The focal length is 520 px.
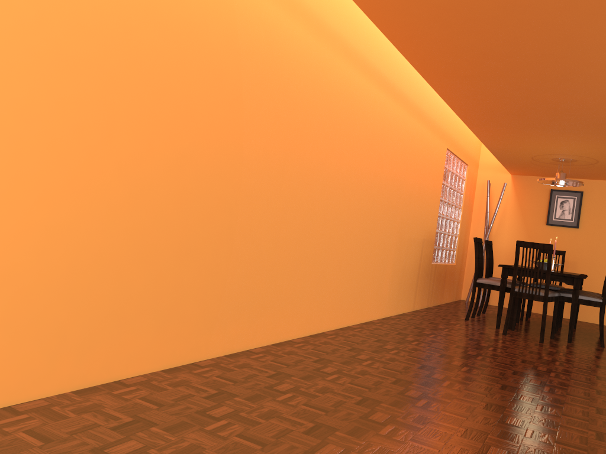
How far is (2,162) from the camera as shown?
1507 mm

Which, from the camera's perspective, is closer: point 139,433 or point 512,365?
point 139,433

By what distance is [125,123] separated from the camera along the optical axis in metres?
1.87

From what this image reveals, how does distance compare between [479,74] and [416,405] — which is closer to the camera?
[416,405]

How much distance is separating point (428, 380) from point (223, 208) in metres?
1.30

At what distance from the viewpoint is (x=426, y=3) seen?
2.31 metres

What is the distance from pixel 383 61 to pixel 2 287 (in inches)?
120

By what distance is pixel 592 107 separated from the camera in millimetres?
3485

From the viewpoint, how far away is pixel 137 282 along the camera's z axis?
2.01 metres

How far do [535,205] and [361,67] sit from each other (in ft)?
13.5

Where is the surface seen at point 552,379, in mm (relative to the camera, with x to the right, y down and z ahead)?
(1413, 863, 2972)

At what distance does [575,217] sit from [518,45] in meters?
4.46

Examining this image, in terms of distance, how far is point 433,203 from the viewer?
5358 millimetres

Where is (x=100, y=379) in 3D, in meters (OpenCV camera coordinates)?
(-0.73, 0.56, 1.91)

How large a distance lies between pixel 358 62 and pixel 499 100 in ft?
3.35

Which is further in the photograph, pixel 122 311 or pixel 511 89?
pixel 511 89

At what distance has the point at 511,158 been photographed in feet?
18.6

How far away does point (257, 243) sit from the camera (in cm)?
268

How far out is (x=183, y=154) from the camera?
2.14 m

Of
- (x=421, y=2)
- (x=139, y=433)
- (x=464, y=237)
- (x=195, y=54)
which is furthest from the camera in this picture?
(x=464, y=237)

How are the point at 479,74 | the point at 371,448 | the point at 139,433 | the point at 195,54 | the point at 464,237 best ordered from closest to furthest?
the point at 139,433, the point at 371,448, the point at 195,54, the point at 479,74, the point at 464,237

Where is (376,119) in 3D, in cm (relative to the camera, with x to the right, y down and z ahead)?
(54, -79, 384)

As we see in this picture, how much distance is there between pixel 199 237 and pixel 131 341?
20.6 inches
